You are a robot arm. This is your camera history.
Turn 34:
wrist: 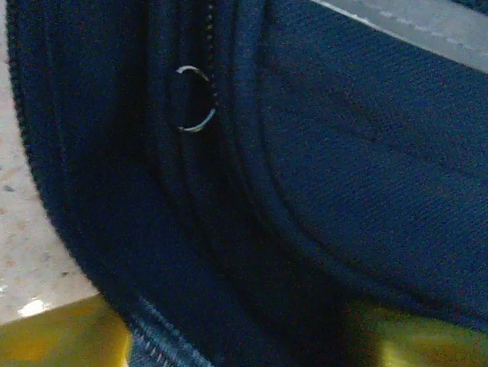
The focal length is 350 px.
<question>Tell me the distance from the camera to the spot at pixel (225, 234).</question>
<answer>around 8.9 cm</answer>
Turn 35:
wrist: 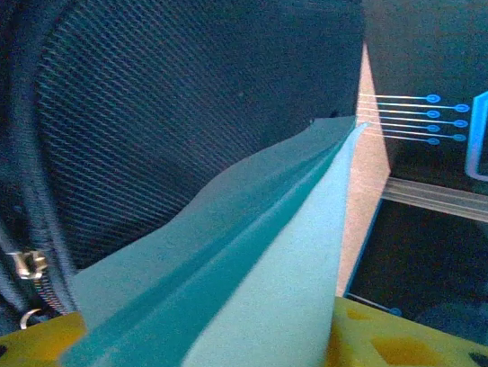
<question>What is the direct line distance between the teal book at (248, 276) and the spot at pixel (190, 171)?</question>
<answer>around 8.7 cm</answer>
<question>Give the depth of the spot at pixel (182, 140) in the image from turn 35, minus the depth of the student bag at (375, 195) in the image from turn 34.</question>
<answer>4.6 cm</answer>
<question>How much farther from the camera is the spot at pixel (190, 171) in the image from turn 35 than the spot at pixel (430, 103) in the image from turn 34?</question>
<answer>5.5 cm</answer>
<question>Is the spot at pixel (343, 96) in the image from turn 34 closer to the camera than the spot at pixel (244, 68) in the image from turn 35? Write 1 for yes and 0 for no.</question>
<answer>1</answer>
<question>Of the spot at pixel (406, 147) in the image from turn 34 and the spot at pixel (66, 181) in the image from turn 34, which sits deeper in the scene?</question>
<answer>the spot at pixel (406, 147) in the image from turn 34</answer>
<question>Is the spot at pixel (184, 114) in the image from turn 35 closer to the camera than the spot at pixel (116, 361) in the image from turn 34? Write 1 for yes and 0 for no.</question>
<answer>0</answer>
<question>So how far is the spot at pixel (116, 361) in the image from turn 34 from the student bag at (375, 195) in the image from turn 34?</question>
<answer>around 7.6 cm</answer>
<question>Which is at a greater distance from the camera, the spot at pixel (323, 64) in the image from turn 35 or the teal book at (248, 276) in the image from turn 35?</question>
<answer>the spot at pixel (323, 64) in the image from turn 35</answer>
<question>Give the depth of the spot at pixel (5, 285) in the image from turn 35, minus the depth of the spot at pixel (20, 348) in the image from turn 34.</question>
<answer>5.2 cm</answer>
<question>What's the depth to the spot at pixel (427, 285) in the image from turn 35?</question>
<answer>around 68.7 cm</answer>
